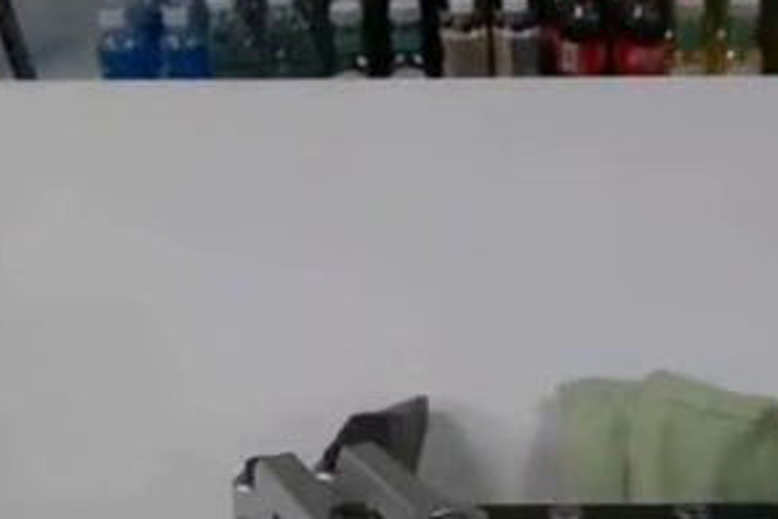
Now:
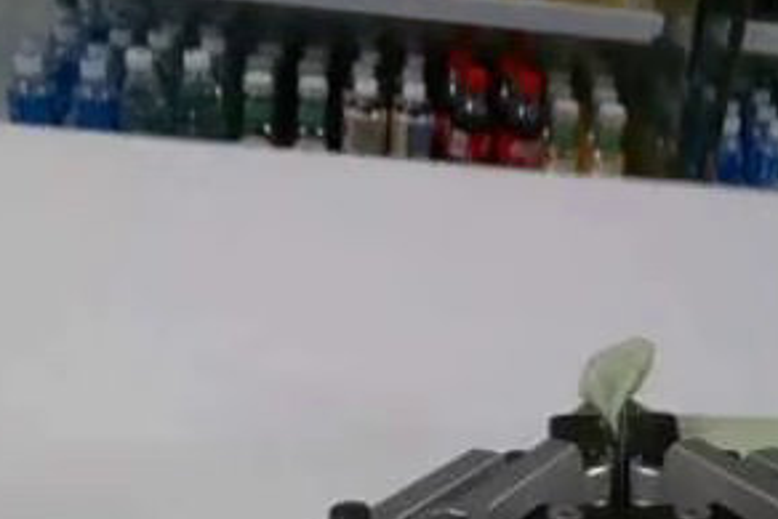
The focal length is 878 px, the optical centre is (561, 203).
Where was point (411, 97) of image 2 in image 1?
[512, 9]
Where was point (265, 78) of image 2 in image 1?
[352, 5]
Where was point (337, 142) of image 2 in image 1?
[436, 68]
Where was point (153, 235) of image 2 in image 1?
[105, 214]
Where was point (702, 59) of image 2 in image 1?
out of view
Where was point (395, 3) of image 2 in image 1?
out of view
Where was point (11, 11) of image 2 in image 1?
out of view
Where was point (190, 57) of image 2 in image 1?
out of view
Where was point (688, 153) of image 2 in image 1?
out of view
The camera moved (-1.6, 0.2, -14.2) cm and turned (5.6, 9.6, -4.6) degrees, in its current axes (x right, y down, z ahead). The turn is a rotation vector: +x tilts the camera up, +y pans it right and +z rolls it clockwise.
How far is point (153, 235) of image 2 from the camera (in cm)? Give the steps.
Same point in image 1: (105, 214)
Lens distortion: small
Without the rotation = (105, 214) rotated by (-5.6, -9.6, 4.6) degrees = (-107, 259)
Shift in x = -107 − 153 = -260 px
Pixels from centre = -107 − 561 = -668 px
Depth = (focal length × move right − pixels from centre × move ahead) ÷ shift = (878 × (-1.6) − (-668) × (-14.2)) ÷ (-260) = (-1404.8 − 9485.6) ÷ (-260) = -10890.4 ÷ (-260) = 41.9 cm
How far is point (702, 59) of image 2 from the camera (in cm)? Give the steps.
Same point in image 1: out of view, so can't triangulate
Depth ≈ 115.8 cm
